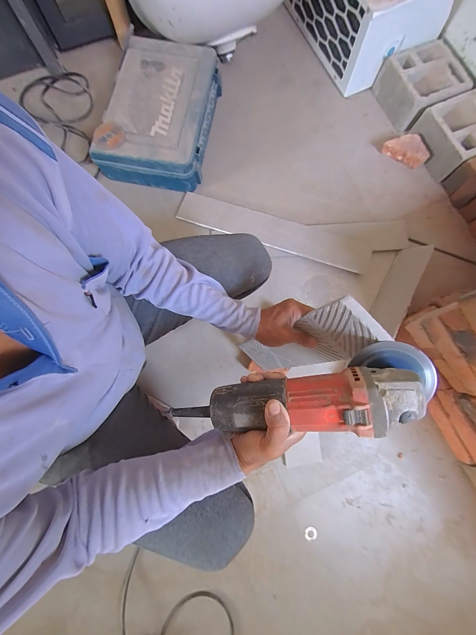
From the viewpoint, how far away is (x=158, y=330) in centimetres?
48.6

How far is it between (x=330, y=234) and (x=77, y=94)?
0.964 meters

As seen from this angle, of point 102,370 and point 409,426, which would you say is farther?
point 409,426

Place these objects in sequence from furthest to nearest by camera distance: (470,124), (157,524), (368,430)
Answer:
(470,124) → (157,524) → (368,430)

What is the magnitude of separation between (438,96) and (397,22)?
0.763ft

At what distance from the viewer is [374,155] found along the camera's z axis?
2.726 feet

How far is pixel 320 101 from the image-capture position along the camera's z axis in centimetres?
80.3

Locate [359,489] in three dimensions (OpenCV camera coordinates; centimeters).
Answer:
(31.1, 43.9, 63.4)

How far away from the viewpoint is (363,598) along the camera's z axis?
0.581 meters

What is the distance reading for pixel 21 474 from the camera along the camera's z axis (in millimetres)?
213

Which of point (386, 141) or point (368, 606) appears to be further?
point (386, 141)

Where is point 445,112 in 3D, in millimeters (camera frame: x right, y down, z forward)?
(632, -625, 756)

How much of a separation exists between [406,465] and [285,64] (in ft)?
4.142

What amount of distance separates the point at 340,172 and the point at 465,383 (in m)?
0.703

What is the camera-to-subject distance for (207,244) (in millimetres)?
460

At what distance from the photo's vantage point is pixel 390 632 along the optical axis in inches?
22.30

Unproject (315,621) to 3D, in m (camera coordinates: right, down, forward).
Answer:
(0.178, 0.699, 0.570)

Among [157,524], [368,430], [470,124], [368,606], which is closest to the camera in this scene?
[368,430]

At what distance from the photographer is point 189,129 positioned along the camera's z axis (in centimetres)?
69.0

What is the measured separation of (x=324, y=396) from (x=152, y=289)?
0.946 ft

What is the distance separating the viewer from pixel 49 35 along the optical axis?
0.790 meters

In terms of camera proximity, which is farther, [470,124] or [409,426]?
[470,124]

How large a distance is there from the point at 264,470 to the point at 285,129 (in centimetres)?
104.4
